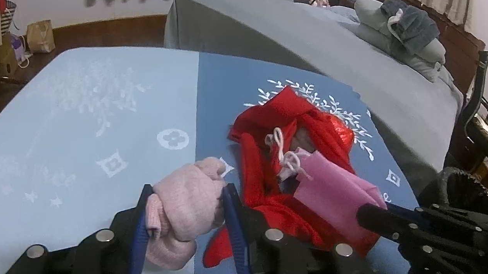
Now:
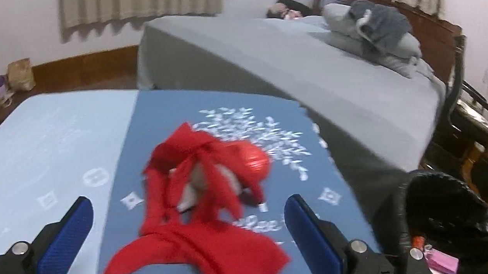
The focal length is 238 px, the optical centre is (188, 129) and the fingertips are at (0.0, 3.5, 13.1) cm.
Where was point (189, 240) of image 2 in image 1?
[300, 212]
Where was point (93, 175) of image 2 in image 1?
[169, 137]
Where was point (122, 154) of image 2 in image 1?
[199, 115]
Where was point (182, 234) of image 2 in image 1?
[293, 206]
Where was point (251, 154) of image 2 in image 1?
[340, 127]
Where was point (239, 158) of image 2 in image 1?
[334, 130]
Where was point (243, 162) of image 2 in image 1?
[336, 134]
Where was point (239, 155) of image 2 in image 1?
[334, 127]
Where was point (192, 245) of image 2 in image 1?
[304, 218]
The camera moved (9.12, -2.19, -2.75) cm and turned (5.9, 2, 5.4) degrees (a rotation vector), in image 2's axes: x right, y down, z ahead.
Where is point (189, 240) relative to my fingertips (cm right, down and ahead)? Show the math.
Same point in image 1: (300, 212)
Lens distortion: too large to triangulate
Estimated depth: about 19.0 cm
Right of the camera: about 0.1 cm
Down from the camera: about 9.6 cm
From the fingertips = (right, down, depth) - fingertips = (0.1, 9.6, 19.0) - (0.0, 3.5, 13.1) = (0.1, 6.1, 5.9) cm
Would closing now pinch that exact spot? no
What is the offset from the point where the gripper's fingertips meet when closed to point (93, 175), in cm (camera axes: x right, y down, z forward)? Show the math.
Same point in image 1: (169, 137)
Lens distortion: too large to triangulate
Estimated depth: about 27.4 cm
Right of the camera: about -11.8 cm
Down from the camera: about 5.8 cm
From the fingertips = (right, down, depth) - fingertips = (-11.8, 5.8, 27.4) - (0.0, 3.5, 13.1) = (-11.8, 2.3, 14.3) cm
Would closing now pinch that exact spot? no
